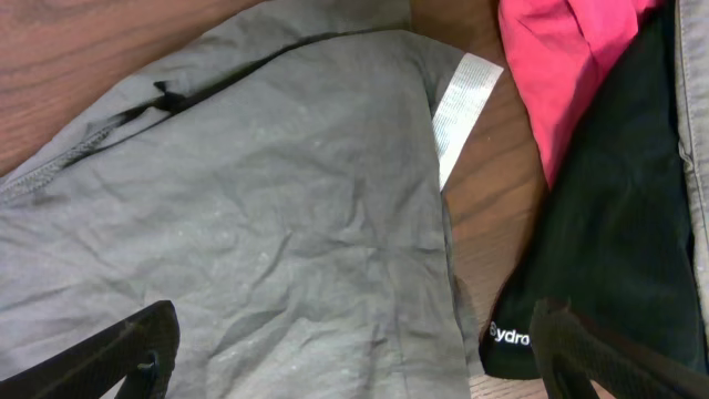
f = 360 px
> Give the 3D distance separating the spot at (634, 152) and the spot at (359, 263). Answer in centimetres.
19.2 centimetres.
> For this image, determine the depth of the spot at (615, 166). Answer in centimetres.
22.7 centimetres.
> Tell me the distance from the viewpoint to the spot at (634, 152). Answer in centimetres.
22.5 centimetres.
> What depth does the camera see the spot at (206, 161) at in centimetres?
25.0 centimetres.
